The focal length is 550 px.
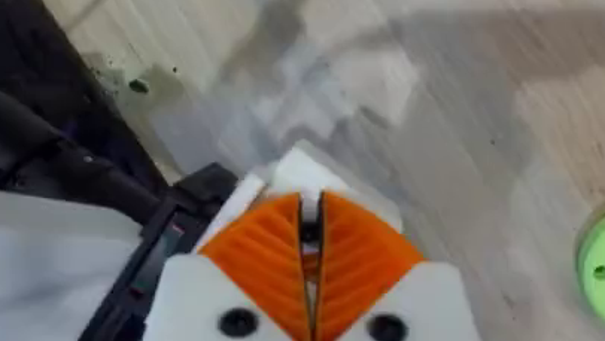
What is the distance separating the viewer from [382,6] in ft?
1.140

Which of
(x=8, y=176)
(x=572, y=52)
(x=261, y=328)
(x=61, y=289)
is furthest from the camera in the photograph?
(x=572, y=52)

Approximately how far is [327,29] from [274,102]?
60 mm

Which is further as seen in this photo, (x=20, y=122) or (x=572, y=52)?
(x=572, y=52)

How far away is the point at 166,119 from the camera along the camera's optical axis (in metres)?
0.395

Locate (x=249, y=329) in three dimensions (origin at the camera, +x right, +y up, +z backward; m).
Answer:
(-0.013, -0.040, -0.137)

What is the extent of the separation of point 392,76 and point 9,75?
10.79 inches

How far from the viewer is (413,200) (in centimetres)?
37.0

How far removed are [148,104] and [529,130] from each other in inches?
10.25

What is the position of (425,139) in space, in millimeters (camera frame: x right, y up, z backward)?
(81, 21, -360)

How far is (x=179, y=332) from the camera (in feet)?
0.442

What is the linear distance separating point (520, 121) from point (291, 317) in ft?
0.837

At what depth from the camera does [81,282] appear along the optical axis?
18.7 centimetres

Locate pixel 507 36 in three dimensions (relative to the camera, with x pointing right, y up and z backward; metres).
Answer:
(0.125, 0.082, -0.336)

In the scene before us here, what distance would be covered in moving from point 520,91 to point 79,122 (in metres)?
0.301

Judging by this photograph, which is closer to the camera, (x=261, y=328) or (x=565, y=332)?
(x=261, y=328)

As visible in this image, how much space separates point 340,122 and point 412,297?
0.229 m

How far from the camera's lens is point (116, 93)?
15.68 inches

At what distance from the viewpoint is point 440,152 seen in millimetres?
359

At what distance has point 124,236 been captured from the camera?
7.70 inches

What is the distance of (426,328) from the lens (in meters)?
0.138

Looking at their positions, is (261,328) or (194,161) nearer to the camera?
(261,328)

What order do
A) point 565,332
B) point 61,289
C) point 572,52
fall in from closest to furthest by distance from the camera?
point 61,289
point 572,52
point 565,332
